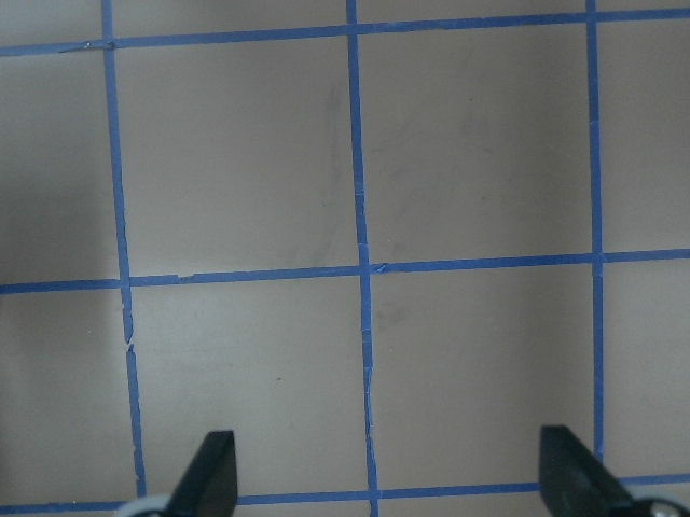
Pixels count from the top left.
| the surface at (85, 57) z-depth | 19.4 inches. |
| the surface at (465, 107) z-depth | 19.4 inches. |
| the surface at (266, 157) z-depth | 19.6 inches. |
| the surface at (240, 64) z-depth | 19.4 inches. |
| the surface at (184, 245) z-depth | 19.8 inches. |
